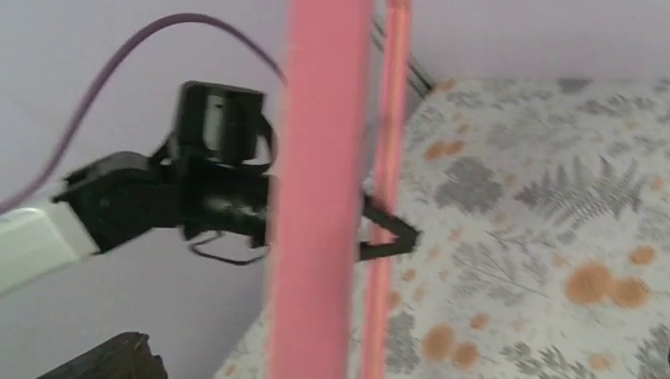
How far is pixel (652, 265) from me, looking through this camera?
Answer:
In camera coordinates, pixel (652, 265) has a depth of 43.8 centimetres.
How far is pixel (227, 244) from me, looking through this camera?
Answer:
In camera coordinates, pixel (227, 244) has a depth of 87.4 centimetres.
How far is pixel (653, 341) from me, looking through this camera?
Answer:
In camera coordinates, pixel (653, 341) has a depth of 40.0 centimetres.
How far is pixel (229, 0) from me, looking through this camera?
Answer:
In camera coordinates, pixel (229, 0) has a depth of 80.4 centimetres.
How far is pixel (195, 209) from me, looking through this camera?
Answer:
In camera coordinates, pixel (195, 209) has a depth of 45.8 centimetres.
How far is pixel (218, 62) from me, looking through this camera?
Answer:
In camera coordinates, pixel (218, 62) has a depth of 81.4 centimetres.
